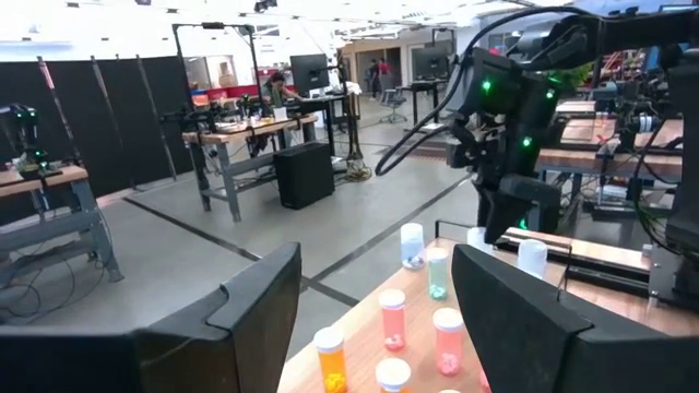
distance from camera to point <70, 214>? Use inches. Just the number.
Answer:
93.9
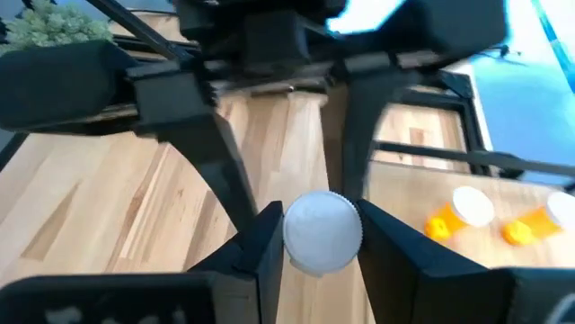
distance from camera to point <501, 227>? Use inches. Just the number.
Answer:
10.3
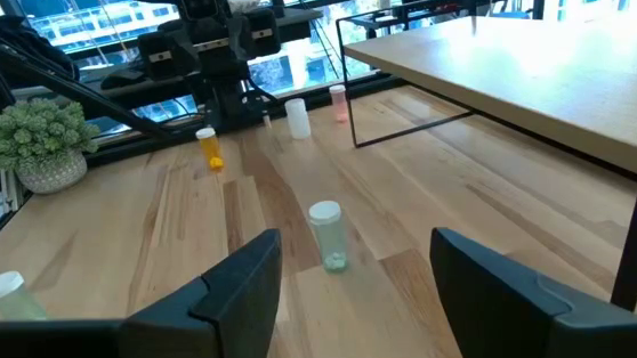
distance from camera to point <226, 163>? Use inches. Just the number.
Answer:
23.0
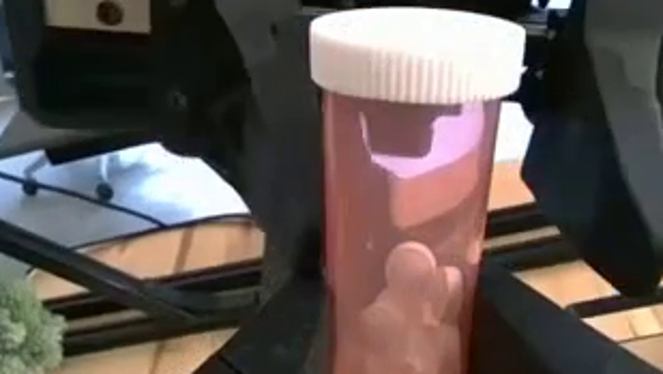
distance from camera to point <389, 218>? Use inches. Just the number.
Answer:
3.5
